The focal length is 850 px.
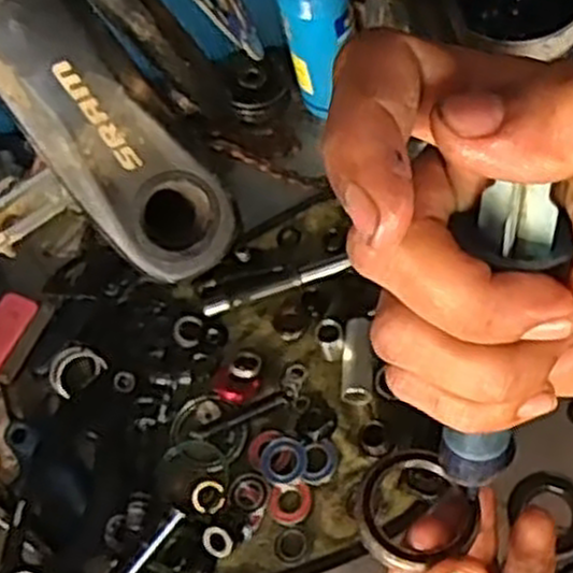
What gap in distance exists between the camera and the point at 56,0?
0.280m

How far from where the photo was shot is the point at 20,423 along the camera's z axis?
56.9 cm

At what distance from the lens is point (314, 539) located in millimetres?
524

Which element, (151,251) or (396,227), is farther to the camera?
(151,251)

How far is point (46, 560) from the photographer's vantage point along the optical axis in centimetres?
52.3

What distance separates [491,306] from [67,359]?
451 millimetres

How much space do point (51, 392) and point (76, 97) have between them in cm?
34.3

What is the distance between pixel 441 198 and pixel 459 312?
2.8cm

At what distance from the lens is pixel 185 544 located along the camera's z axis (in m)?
0.534

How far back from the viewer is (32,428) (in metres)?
0.565

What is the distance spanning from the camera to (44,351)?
2.052 ft

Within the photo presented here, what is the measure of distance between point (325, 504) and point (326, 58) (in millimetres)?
301

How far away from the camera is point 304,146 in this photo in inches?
25.88

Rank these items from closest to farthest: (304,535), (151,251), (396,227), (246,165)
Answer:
(396,227), (151,251), (304,535), (246,165)

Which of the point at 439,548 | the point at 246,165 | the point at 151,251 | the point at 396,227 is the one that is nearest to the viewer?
the point at 396,227

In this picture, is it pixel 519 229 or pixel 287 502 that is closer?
pixel 519 229

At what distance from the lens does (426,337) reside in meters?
0.205

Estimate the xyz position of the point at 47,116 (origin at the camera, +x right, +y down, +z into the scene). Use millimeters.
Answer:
(-78, -56, 290)

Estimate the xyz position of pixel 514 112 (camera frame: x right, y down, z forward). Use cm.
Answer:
(4.8, -3.7, 17.2)

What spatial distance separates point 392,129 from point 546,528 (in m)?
0.164

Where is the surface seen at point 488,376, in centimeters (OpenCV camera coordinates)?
(5.0, 2.2, 20.6)

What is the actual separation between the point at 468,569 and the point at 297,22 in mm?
406

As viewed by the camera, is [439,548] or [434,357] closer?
[434,357]
